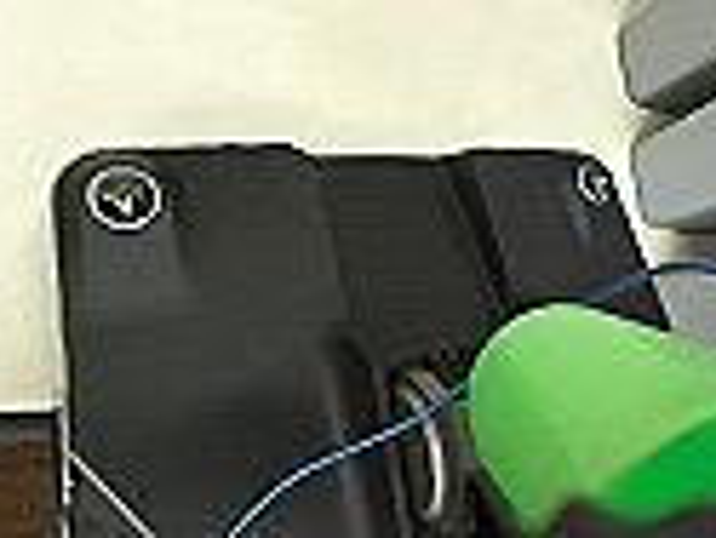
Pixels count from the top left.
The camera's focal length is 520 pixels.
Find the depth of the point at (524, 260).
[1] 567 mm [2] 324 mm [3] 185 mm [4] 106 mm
[1] 567 mm
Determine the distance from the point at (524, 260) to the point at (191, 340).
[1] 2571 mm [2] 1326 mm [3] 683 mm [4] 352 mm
[4] 352 mm
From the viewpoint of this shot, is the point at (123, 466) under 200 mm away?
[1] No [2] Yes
[1] No
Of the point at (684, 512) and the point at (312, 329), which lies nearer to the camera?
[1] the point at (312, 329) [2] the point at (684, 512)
[2] the point at (684, 512)
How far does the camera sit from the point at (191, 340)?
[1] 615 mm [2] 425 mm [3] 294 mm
[2] 425 mm
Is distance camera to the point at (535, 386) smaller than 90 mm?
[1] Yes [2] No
[2] No
